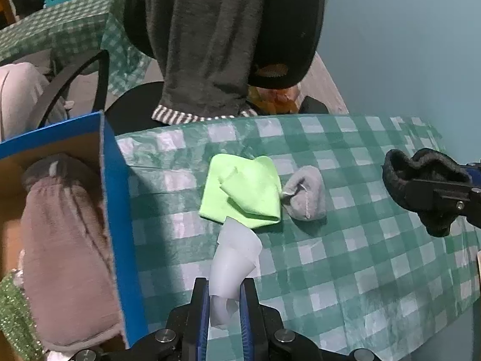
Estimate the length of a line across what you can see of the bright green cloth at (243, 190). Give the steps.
True size ≈ 8.8 cm
Endpoints: (204, 188), (279, 193)
Apparent size = sqrt((279 - 204)^2 + (193 - 188)^2) = 75 px
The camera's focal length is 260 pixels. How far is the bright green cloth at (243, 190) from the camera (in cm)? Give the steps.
Depth = focal length * true size / apparent size = 260 * 8.8 / 75 = 30.5 cm
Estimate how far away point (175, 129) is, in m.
0.330
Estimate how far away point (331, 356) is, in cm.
7.0
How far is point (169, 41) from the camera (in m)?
0.487
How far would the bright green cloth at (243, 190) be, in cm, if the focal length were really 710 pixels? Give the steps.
Depth = focal length * true size / apparent size = 710 * 8.8 / 75 = 83.3 cm
